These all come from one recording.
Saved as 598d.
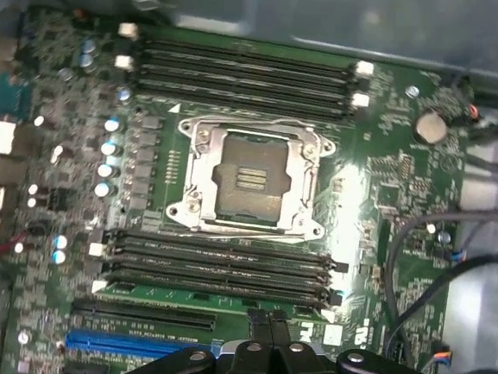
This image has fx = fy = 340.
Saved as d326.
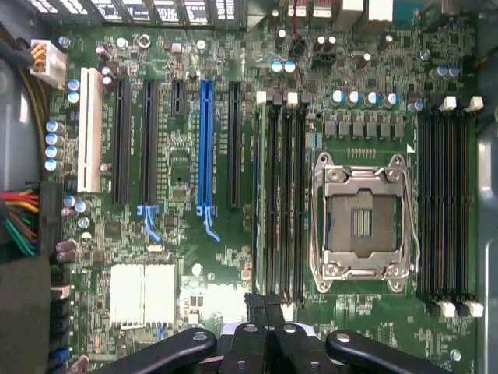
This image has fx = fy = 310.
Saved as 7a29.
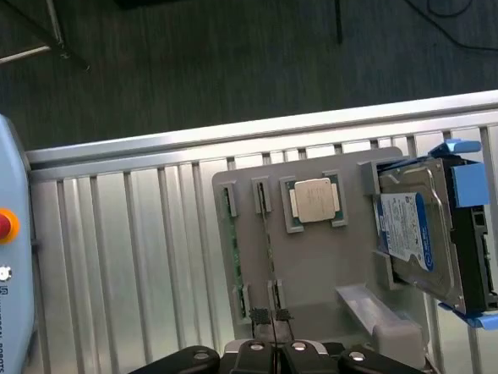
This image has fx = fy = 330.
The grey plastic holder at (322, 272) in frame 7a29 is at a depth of 0.36 meters.
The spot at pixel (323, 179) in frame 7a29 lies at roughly 0.35 meters from the camera.
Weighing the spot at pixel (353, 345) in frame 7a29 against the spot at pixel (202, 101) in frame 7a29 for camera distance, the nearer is the spot at pixel (353, 345) in frame 7a29.
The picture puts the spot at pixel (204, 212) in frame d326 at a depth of 0.22 meters.
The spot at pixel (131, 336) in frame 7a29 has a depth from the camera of 0.37 meters.
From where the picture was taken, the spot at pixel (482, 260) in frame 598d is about 0.23 meters away.
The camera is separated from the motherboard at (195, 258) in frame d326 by 0.22 meters.
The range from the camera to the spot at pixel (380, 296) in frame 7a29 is 0.35 meters.
